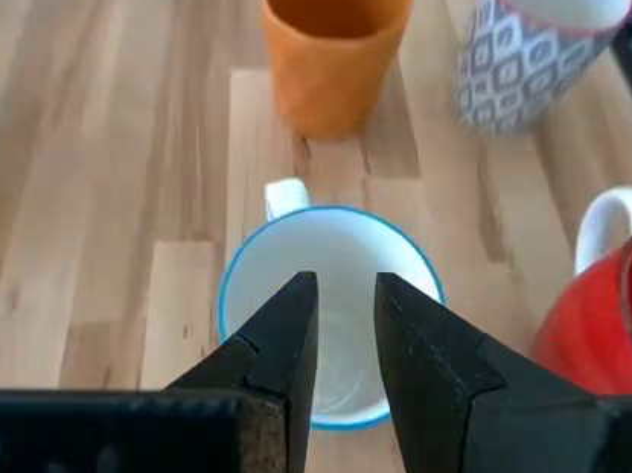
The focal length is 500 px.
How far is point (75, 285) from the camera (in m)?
0.290
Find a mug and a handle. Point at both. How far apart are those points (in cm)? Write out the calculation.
Mug: at (329, 241), depth ≈ 20.8 cm
Handle: at (285, 192), depth ≈ 22.3 cm
Offset in the image plane ≈ 2.8 cm
Depth offset = 22.3 - 20.8 = 1.5 cm
Distance = √(offset in the image plane² + depth offset²) = √(2.8² + 1.5²) = 3.2 cm
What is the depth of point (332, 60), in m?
0.273
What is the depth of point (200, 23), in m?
0.400
